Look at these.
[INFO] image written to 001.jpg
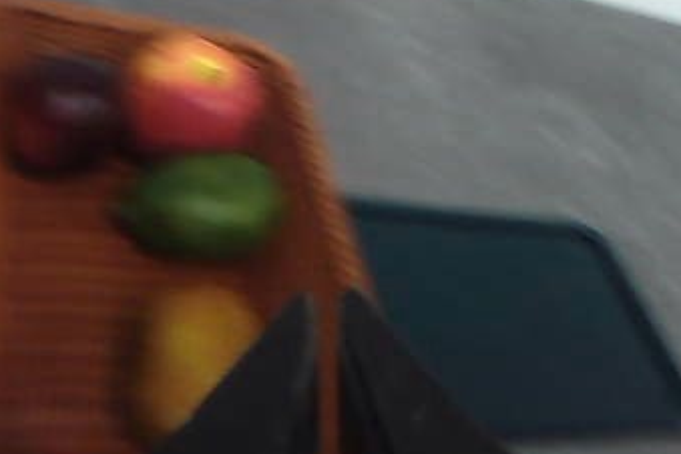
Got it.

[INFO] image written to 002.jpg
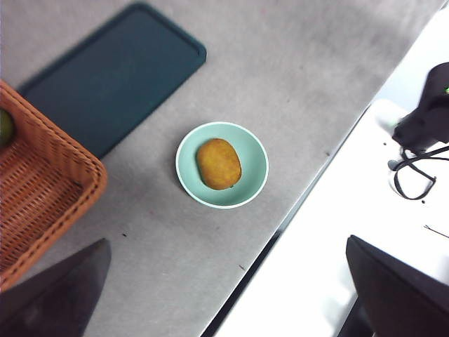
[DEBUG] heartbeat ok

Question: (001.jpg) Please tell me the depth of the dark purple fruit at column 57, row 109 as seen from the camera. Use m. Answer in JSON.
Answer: {"estimate_m": 0.45}

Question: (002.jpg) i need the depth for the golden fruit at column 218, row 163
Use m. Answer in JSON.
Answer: {"estimate_m": 0.43}

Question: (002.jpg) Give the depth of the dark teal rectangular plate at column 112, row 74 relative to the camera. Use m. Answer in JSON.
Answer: {"estimate_m": 0.50}

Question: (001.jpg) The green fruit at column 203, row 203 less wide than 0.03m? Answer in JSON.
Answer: {"estimate": false}

